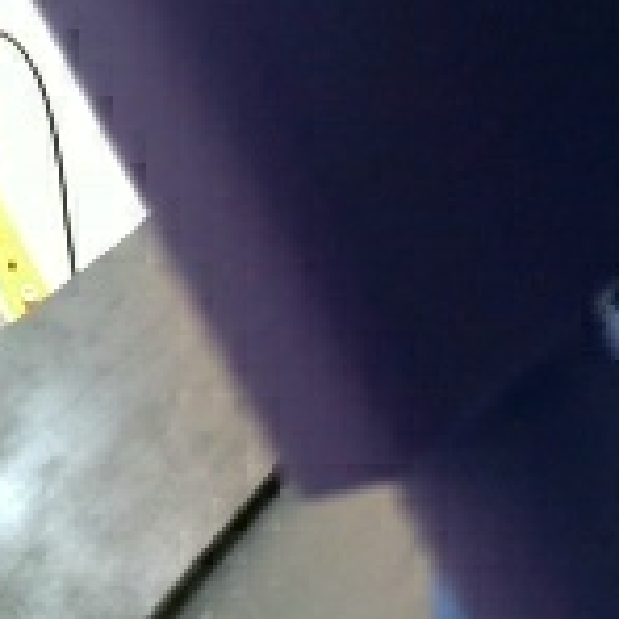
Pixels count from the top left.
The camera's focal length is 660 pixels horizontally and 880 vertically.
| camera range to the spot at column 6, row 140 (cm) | 57 |
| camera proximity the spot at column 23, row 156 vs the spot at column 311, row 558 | spot at column 311, row 558 |
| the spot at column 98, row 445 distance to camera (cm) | 39 |
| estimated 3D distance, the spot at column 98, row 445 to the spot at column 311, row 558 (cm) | 16 |
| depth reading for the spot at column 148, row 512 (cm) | 37 |
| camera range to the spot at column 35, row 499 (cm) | 37 |
